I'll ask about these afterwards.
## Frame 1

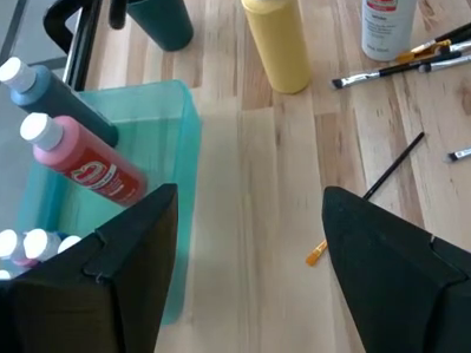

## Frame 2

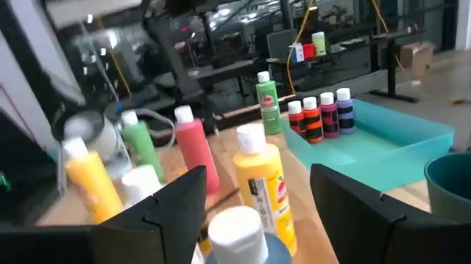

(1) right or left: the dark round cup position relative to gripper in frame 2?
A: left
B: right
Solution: B: right
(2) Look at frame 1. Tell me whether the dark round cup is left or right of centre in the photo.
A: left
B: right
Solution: A: left
